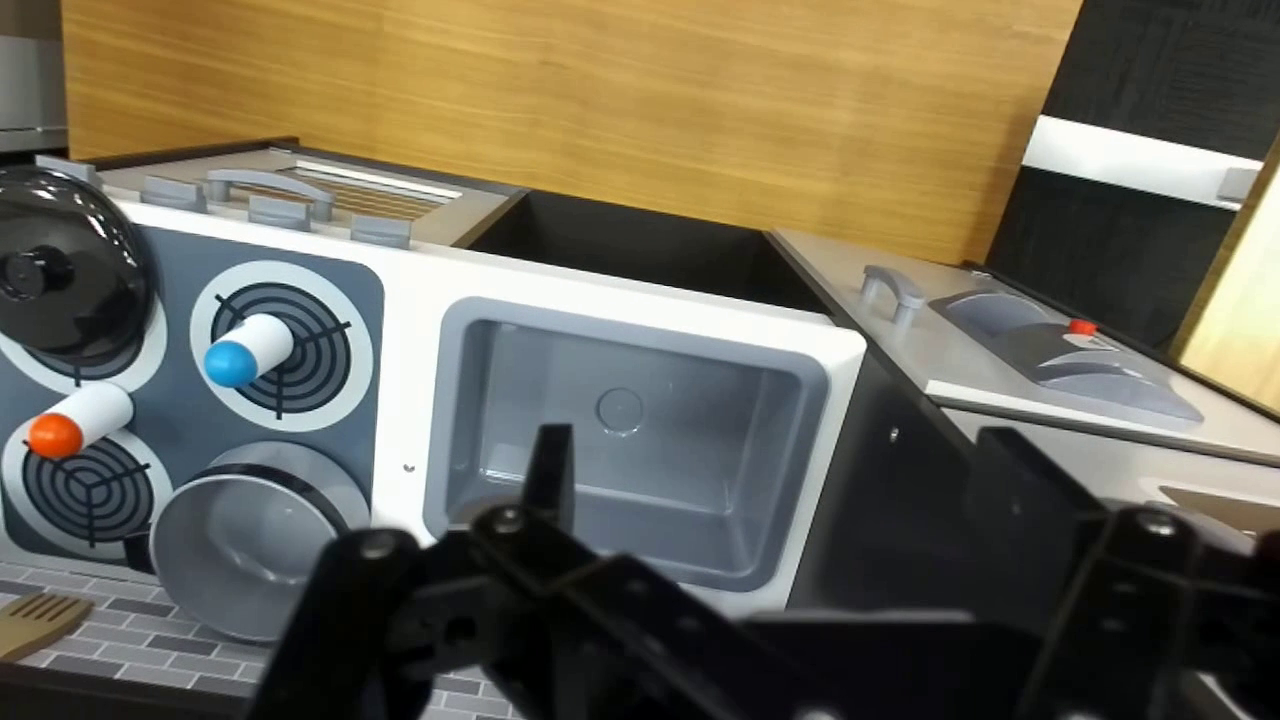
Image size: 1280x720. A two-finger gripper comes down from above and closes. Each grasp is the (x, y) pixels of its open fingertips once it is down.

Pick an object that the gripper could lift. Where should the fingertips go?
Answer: [[218, 317], [281, 382]]

